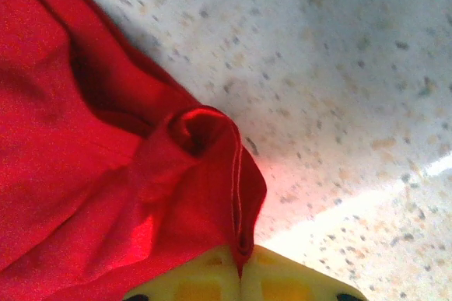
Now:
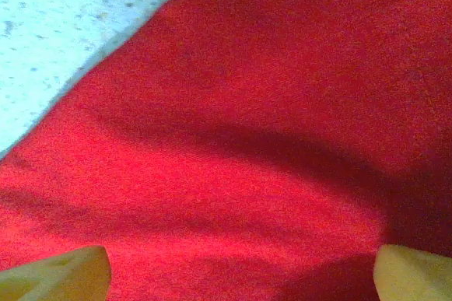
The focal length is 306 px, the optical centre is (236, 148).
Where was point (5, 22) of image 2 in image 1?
out of view
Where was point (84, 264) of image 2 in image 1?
on the gripper
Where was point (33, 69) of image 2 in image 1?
out of view
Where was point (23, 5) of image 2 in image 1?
out of view
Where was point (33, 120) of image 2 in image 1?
out of view
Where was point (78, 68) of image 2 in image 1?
out of view
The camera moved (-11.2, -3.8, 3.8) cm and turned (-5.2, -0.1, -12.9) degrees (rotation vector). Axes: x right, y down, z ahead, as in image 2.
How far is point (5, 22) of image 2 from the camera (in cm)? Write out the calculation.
In image 1: out of view, so can't triangulate
Depth ≈ 14.5 cm
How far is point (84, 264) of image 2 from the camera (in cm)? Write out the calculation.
In image 1: it moves with the camera, so can't triangulate
Depth ≈ 8.0 cm
